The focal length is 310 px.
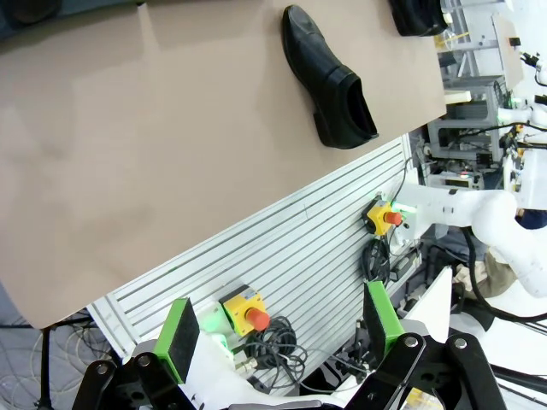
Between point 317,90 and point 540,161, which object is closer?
point 317,90

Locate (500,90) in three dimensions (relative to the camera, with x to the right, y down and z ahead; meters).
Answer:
(1.885, -1.001, 1.983)

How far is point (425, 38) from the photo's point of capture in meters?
0.78

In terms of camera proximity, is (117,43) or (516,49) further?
(516,49)

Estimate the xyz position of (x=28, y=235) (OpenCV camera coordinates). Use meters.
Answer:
(-0.303, 0.031, 0.293)

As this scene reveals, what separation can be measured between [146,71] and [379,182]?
757 millimetres

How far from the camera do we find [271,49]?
0.47m

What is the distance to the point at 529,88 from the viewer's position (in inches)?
97.63

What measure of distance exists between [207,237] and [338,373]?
71.3cm

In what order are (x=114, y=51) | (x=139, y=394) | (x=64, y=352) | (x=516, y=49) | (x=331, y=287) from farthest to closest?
(x=516, y=49) → (x=64, y=352) → (x=331, y=287) → (x=114, y=51) → (x=139, y=394)

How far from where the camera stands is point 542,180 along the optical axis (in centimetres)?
201.2

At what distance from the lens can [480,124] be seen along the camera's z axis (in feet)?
6.69

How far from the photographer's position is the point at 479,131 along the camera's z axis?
87.13 inches

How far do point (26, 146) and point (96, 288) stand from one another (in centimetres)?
20.4

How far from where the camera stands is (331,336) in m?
0.90

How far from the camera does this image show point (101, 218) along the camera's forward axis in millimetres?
351

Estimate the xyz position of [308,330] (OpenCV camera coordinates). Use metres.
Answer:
(0.093, 0.339, 0.830)

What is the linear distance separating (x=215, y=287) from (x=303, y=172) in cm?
30.1

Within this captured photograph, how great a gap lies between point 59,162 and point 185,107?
0.605 ft

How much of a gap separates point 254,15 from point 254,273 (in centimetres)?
52.3

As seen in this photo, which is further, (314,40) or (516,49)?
(516,49)

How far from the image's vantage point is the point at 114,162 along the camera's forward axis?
0.35 metres

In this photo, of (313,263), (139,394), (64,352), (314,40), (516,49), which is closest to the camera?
(139,394)
